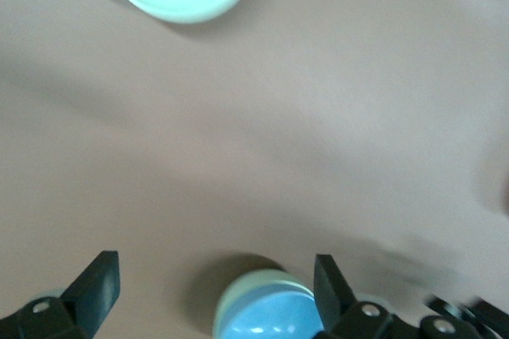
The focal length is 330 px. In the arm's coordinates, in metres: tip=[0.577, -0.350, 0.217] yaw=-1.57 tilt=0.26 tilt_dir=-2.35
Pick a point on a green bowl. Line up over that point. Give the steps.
Green bowl: pixel (252, 282)
Going straight down, the gripper lands at: (191, 149)
Offset right in the image ≈ 0.061 m
Offset up in the image ≈ -0.162 m
Image right, in the arm's axes = (cos(yaw), sin(yaw)) = (cos(-1.57), sin(-1.57)) = (0.001, -1.000)
Image up, in the arm's axes = (-sin(yaw), cos(yaw)) = (1.000, 0.001)
Move = offset right × image right + offset up × image up = 0.061 × (0.001, -1.000) + (-0.162) × (1.000, 0.001) = (-0.162, -0.061) m
New position = tip + move = (0.577, -0.350) + (-0.162, -0.061) = (0.415, -0.411) m
Distance to move = √((-0.162)² + (-0.061)²) = 0.173 m
Lined up before the move (within 0.02 m)? 0.173 ≥ 0.02, so no
